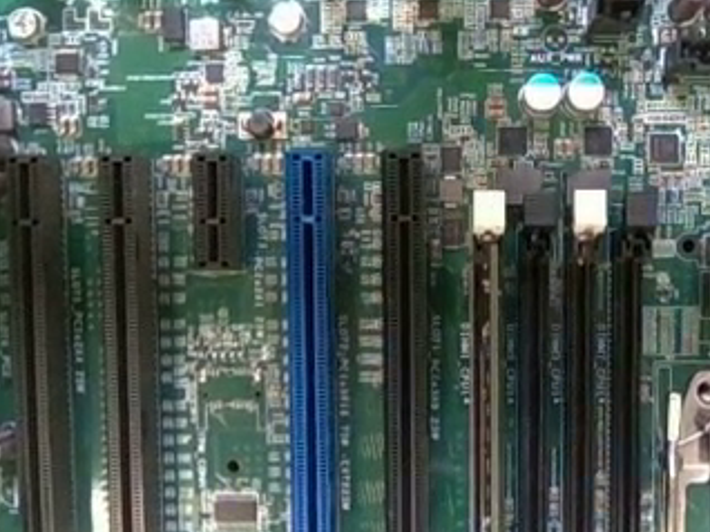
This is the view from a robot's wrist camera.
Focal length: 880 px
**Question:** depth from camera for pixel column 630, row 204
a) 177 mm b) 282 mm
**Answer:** a

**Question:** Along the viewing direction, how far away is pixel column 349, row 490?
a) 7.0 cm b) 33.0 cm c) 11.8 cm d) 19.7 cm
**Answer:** d

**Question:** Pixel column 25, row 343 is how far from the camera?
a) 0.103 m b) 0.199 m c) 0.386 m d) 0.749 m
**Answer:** b

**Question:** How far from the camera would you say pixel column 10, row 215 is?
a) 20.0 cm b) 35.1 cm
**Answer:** a

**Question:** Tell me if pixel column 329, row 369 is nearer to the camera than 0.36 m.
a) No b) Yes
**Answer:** b

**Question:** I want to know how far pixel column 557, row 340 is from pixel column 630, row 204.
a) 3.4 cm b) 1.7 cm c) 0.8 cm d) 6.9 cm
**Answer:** a

